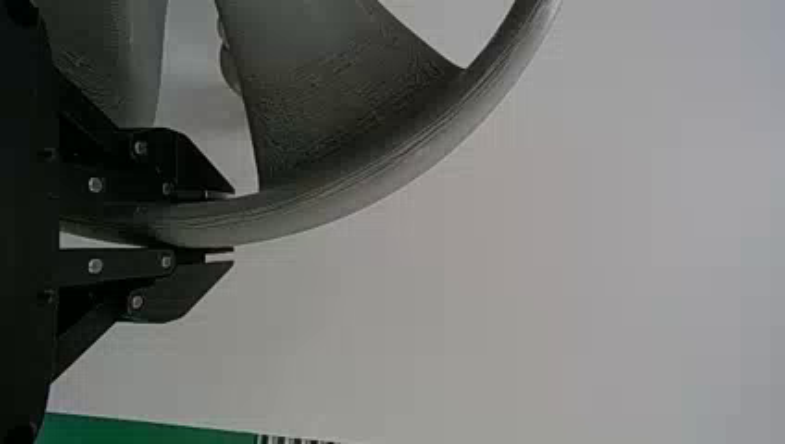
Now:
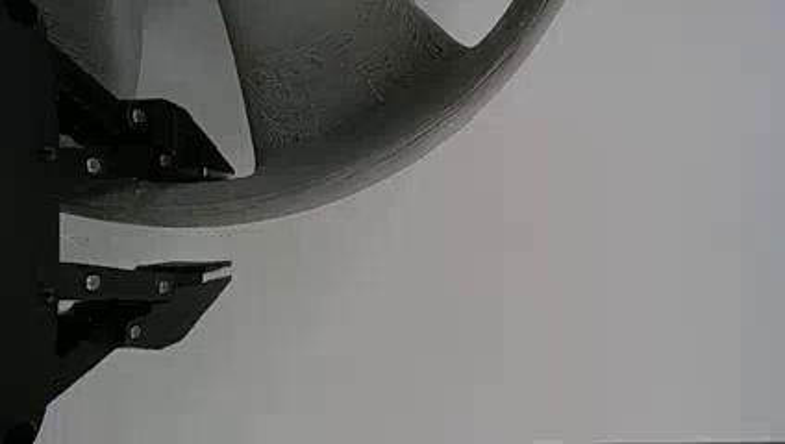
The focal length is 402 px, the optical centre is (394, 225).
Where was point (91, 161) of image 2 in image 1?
on the gripper
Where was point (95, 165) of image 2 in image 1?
on the gripper
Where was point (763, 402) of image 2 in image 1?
out of view
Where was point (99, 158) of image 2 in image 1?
on the gripper
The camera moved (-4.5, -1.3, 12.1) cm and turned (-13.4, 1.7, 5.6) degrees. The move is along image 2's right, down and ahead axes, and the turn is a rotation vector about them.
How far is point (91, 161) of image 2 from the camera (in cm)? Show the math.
Match in image 1: it moves with the camera, so can't triangulate
Estimated depth ≈ 10.4 cm
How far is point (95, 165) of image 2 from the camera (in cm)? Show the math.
Match in image 1: it moves with the camera, so can't triangulate
Estimated depth ≈ 10.4 cm
